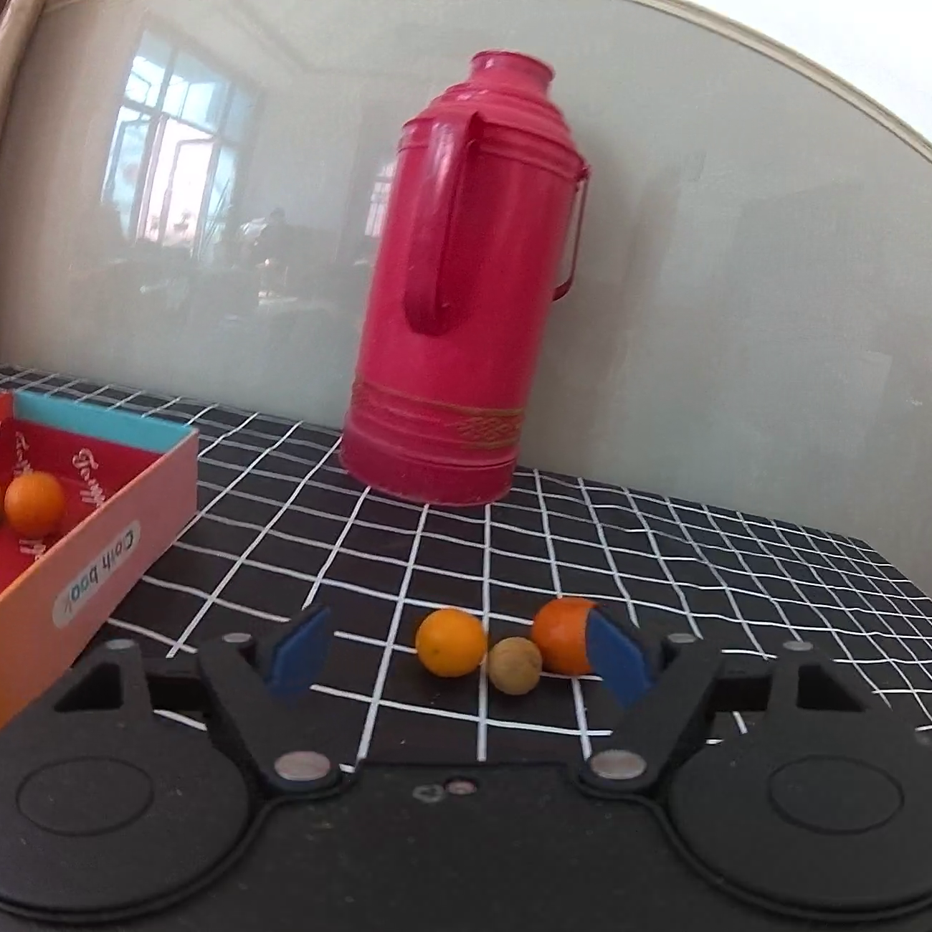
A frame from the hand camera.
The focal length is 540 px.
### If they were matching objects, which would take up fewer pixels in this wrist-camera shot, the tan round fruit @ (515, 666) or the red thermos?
The red thermos.

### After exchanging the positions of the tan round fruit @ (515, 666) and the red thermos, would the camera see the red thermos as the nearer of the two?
Yes.

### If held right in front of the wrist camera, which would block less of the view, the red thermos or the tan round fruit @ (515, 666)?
The tan round fruit.

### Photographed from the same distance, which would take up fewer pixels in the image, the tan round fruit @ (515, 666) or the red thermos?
The tan round fruit.

